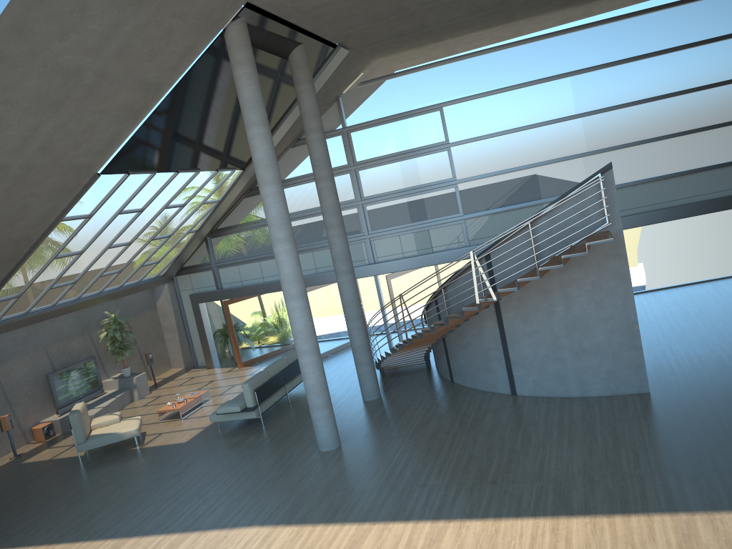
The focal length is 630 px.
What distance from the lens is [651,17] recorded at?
14164 millimetres

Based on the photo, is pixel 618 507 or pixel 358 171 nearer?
pixel 618 507

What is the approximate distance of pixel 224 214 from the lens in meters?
17.6

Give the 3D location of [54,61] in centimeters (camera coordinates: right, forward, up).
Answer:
(-380, 774, 261)

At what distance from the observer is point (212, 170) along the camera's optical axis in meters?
14.1

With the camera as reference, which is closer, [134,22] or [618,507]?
[618,507]

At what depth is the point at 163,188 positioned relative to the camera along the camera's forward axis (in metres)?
13.1

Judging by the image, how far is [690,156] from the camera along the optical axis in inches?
570

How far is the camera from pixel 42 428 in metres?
14.7

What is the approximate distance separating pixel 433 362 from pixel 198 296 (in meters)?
7.73

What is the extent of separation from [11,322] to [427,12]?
1069cm

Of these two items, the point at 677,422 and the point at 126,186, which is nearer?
the point at 677,422

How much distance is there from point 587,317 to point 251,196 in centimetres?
1017

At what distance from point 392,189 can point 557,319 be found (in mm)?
6680

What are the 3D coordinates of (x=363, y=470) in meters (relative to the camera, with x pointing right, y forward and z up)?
(-0.04, 9.31, -2.87)

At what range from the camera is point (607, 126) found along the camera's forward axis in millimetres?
14592

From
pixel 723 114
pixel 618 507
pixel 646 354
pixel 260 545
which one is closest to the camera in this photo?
pixel 618 507

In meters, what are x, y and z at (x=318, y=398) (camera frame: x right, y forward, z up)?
(-0.77, 10.25, -2.00)

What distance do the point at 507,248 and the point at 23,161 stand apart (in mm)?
7486

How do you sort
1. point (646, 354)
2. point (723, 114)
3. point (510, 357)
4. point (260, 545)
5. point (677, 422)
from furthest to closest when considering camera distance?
point (723, 114) → point (646, 354) → point (510, 357) → point (677, 422) → point (260, 545)

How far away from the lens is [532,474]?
8.08 meters

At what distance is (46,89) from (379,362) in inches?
299

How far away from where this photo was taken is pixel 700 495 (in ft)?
22.3
